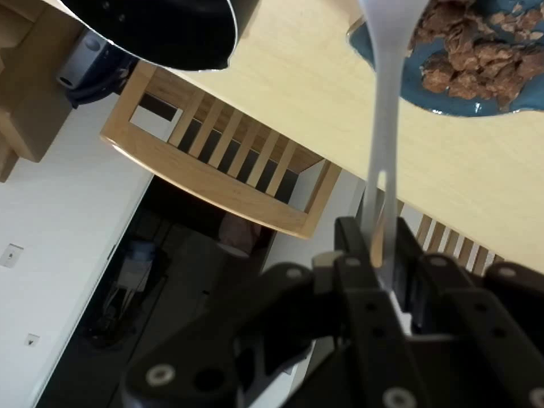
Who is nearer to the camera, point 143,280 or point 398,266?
point 398,266
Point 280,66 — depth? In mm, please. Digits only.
546
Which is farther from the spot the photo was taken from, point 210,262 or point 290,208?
point 210,262
